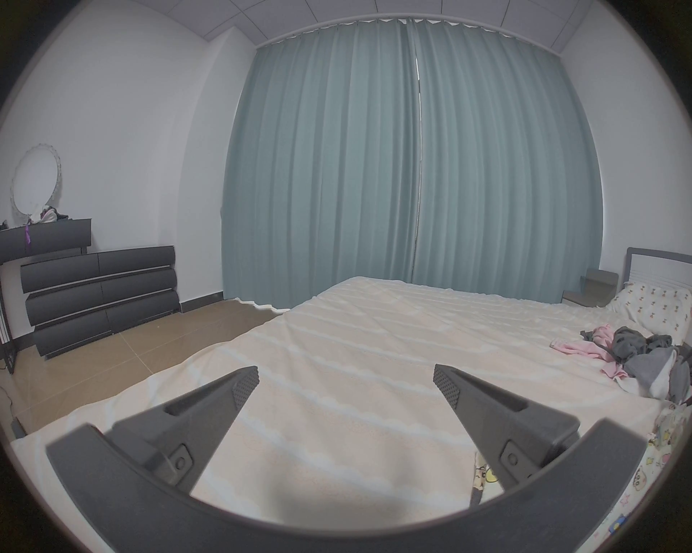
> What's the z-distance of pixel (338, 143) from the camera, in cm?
116.3 cm
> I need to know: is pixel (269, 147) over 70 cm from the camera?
Yes
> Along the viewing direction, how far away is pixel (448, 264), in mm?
1103 mm
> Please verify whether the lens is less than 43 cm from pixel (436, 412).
Yes
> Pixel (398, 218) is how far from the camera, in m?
1.135 m
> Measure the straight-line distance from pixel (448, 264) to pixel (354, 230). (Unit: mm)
664 mm
